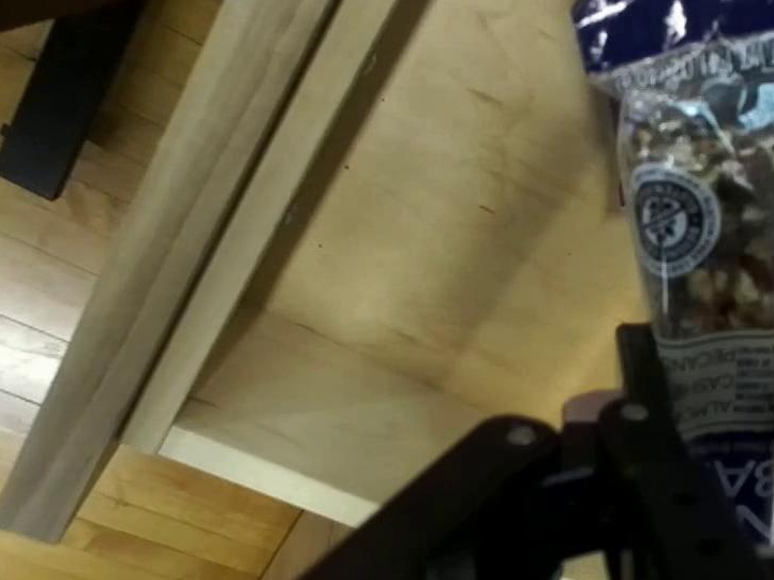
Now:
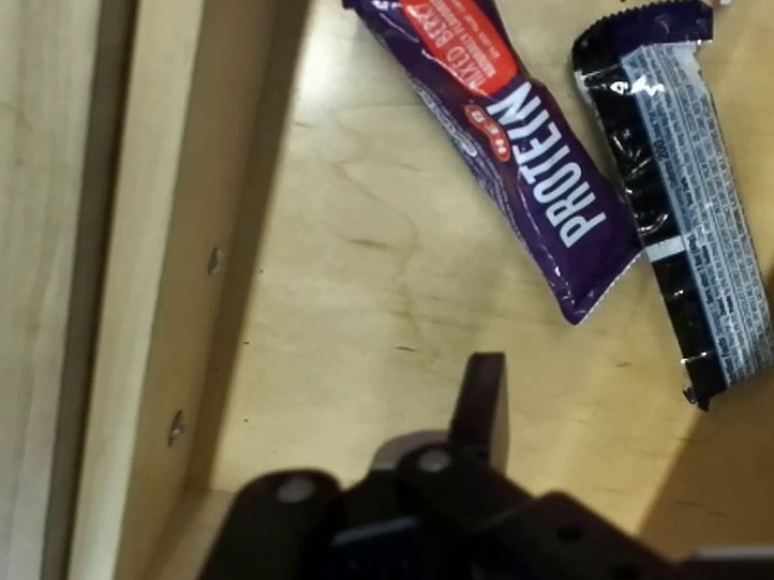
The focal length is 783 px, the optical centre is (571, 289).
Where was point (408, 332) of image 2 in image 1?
[494, 193]
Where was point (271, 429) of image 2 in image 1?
[341, 259]
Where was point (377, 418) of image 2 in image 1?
[442, 270]
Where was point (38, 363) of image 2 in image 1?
[277, 60]
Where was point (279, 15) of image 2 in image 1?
out of view
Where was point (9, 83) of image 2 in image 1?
out of view
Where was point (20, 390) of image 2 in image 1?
[252, 82]
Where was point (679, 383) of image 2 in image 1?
hidden
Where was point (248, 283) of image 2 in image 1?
[366, 108]
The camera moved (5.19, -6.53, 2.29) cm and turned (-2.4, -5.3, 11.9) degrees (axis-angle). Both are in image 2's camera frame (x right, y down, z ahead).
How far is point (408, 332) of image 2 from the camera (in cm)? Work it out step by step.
Same point in image 1: (494, 193)
Lens distortion: small
With the camera's turn undone = (494, 193) rotated by (2.4, 5.3, -11.9) degrees = (544, 171)
Disparity in y = 171 − 332 = -161 px
Pixels from centre = 171 − 289 = -118 px
Depth = (focal length × move down − pixels from centre × move ahead) ÷ disparity = (783 × (-6.53) − (-118) × 2.29) ÷ (-161) = (-5112.99 − (-270.22)) ÷ (-161) = -4842.77 ÷ (-161) = 30.1 cm
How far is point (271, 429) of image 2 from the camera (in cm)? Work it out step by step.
Same point in image 1: (341, 259)
Lens distortion: small
With the camera's turn undone = (341, 259) rotated by (2.4, 5.3, -11.9) degrees = (413, 267)
Disparity in y = 267 − 429 = -162 px
Pixels from centre = 267 − 289 = -22 px
Depth = (focal length × move down − pixels from centre × move ahead) ÷ disparity = (783 × (-6.53) − (-22) × 2.29) ÷ (-162) = (-5112.99 − (-50.38)) ÷ (-162) = -5062.61 ÷ (-162) = 31.3 cm
